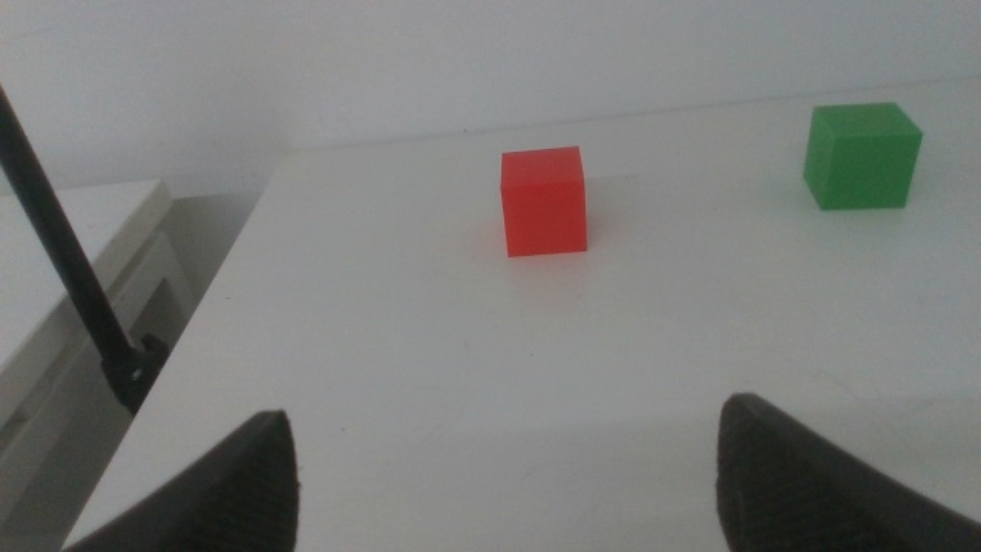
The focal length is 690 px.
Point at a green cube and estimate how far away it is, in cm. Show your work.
Position in the image: (863, 157)
Edge pixels: (861, 105), (864, 209)
Apparent size = √((864 - 861)² + (209 - 105)²) = 104 px
Actual size ≈ 6.9 cm
Depth = focal length × actual size / apparent size = 690 × 6.9 / 104 = 45.8 cm
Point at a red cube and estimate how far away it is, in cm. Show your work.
Position in the image: (546, 200)
Edge pixels: (539, 150), (548, 253)
Apparent size = √((548 - 539)² + (253 - 150)²) = 103 px
Actual size ≈ 6.9 cm
Depth = focal length × actual size / apparent size = 690 × 6.9 / 103 = 46.2 cm
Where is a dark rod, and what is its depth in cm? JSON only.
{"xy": [69, 262], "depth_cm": 42.5}
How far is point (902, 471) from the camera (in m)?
0.279
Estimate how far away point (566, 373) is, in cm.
35.1
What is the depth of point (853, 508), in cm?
8.1
